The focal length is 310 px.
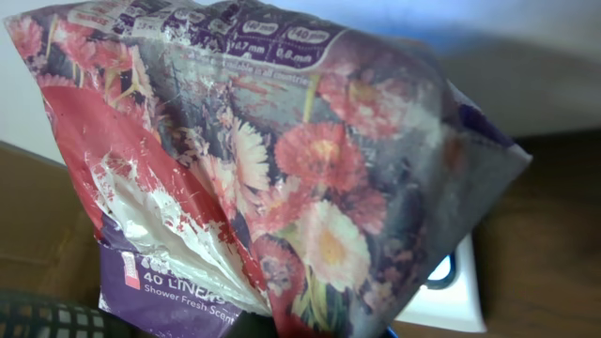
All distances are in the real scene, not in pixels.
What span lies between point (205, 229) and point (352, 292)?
0.040 meters

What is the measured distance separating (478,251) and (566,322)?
2.59 inches

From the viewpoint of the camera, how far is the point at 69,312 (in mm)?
421

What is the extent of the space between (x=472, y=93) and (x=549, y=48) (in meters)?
0.052

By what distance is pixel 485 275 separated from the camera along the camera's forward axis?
239mm

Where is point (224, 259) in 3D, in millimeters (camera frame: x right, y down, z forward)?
(-19, 23, 78)

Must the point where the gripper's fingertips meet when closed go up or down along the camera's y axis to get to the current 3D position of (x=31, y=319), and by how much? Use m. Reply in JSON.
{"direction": "down", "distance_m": 0.155}

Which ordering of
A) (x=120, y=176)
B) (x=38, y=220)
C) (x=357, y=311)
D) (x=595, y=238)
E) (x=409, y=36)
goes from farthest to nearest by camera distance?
(x=38, y=220)
(x=595, y=238)
(x=409, y=36)
(x=120, y=176)
(x=357, y=311)

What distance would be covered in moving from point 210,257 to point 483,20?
0.619ft

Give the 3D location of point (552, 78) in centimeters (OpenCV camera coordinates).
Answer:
(16.6, -5.8, 19.7)

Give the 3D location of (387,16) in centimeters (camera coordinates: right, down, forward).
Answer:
(5.3, -9.0, 18.1)

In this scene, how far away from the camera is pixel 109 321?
454mm

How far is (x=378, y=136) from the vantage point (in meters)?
0.062

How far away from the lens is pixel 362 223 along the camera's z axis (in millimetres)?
63

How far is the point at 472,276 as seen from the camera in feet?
0.643

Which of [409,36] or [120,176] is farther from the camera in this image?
[409,36]

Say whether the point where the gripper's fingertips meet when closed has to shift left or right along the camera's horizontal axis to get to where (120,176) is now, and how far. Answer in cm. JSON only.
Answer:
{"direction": "left", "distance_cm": 5.1}

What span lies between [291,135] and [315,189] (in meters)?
0.013

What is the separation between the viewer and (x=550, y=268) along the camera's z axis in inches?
8.64

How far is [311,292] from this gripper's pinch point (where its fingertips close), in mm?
28

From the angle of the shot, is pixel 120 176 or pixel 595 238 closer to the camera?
pixel 120 176

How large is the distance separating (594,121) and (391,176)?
266 mm

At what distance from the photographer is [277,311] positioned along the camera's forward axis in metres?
0.062

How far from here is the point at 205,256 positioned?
8.1 cm

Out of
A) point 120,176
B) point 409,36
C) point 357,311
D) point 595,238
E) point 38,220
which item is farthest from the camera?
point 38,220

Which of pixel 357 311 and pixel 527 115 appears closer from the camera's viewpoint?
pixel 357 311

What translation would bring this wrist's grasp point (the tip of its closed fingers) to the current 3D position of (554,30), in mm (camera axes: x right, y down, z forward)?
(142, -111, 72)
